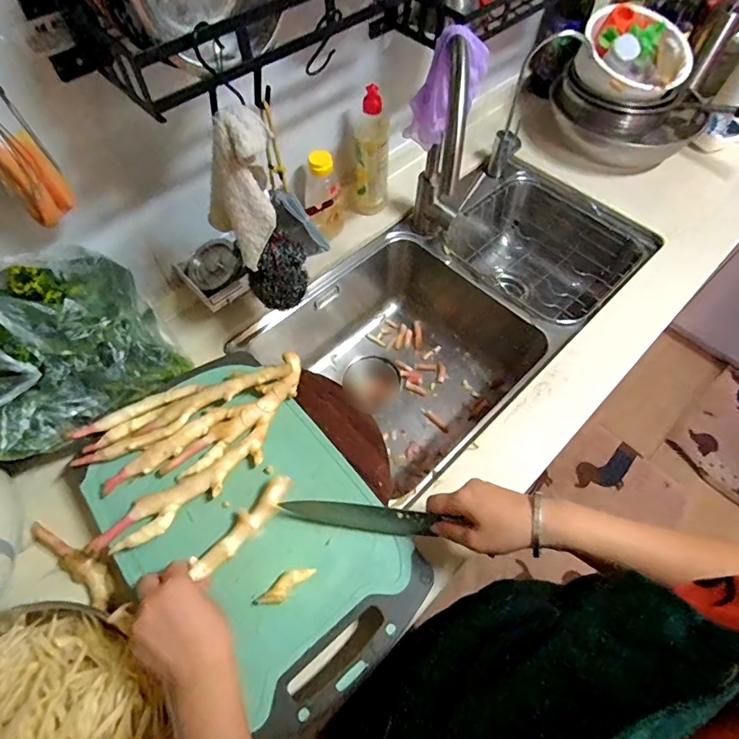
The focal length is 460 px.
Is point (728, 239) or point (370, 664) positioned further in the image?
point (728, 239)

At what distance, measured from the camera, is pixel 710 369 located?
1.729m

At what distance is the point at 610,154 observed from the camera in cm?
93.4

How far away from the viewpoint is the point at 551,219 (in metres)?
0.973

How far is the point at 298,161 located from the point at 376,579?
644 mm

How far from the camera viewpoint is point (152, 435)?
575 mm

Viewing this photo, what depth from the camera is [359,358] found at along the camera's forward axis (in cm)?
95.7

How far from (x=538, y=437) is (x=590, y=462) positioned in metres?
0.949

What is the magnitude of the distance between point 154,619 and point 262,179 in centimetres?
43.9

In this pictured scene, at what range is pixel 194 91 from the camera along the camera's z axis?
43.1cm

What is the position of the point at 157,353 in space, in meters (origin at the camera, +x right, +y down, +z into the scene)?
(-0.290, -0.021, 0.633)

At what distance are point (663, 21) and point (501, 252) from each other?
52.2 centimetres

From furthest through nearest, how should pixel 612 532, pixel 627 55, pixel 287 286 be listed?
pixel 627 55 → pixel 287 286 → pixel 612 532

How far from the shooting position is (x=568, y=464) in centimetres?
147.0

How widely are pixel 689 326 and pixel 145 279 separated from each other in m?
1.755

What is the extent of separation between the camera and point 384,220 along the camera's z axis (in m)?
0.886

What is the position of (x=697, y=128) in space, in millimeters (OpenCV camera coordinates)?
(691, -508, 980)

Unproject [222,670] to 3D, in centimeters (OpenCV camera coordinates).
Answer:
(-12.4, 25.4, 39.1)

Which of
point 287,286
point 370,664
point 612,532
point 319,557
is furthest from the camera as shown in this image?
point 287,286

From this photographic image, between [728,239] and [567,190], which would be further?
[728,239]

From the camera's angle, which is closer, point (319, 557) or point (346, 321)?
point (319, 557)

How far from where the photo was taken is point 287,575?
50.5 cm

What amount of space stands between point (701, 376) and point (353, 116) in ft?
5.506
